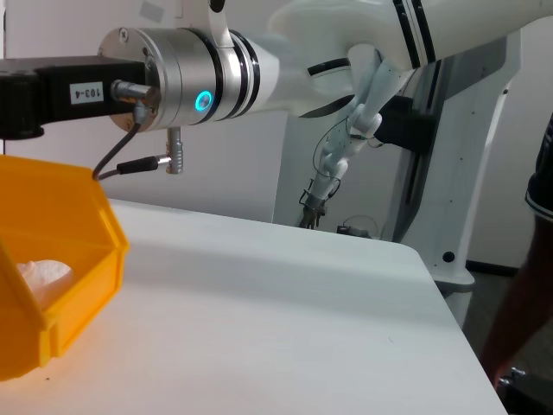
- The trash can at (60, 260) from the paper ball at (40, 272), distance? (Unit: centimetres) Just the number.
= 3.2
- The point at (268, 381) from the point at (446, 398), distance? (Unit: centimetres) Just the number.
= 13.6
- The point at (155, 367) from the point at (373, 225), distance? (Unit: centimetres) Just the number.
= 191.9
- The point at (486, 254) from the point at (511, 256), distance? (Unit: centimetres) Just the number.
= 12.3
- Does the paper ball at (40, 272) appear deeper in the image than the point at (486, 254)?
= no
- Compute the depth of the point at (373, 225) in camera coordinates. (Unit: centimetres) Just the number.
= 223.0
